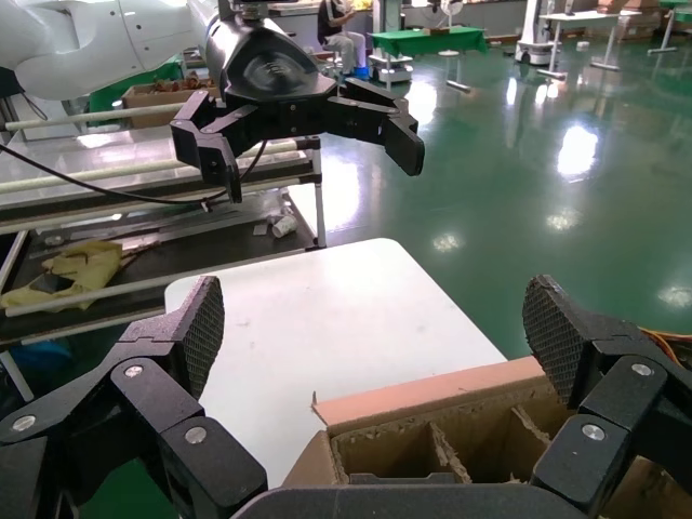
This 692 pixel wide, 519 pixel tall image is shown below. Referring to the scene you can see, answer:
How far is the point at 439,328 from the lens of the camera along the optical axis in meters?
0.913

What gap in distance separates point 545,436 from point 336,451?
195 millimetres

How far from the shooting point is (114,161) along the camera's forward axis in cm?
156.3

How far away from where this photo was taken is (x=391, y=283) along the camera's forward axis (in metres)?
1.041

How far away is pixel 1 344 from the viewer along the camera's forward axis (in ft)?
4.684

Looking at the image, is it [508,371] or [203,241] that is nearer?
[508,371]

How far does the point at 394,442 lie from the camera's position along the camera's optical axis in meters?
0.444

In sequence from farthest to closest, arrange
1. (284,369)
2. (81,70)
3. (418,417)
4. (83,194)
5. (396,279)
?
(83,194) > (396,279) > (284,369) > (81,70) > (418,417)

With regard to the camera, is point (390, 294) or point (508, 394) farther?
point (390, 294)

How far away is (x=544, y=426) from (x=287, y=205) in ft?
5.363

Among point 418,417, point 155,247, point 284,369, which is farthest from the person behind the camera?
point 155,247

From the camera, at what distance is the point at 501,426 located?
0.469 metres

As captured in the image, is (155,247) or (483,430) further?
(155,247)

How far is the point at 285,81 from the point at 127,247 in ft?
5.237

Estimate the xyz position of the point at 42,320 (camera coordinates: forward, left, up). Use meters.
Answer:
(1.497, 0.979, -0.197)

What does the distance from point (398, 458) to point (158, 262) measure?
1445 millimetres

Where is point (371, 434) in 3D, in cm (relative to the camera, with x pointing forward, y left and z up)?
(43.1, -2.3, -16.1)

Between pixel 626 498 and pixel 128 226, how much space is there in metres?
1.893

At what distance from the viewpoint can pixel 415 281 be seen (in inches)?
41.10

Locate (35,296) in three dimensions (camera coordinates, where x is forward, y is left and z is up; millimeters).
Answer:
(1475, 988, -119)

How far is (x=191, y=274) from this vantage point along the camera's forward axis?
1.620 metres

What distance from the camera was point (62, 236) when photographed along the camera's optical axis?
184.7 centimetres

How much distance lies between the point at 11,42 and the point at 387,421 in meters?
0.565
